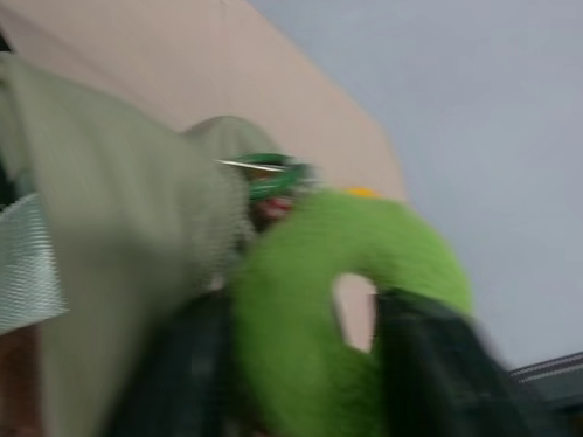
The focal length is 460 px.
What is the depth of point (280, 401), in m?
0.089
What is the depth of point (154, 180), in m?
0.099
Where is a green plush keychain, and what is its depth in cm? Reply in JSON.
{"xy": [314, 386], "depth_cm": 8.9}
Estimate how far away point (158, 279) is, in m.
0.093
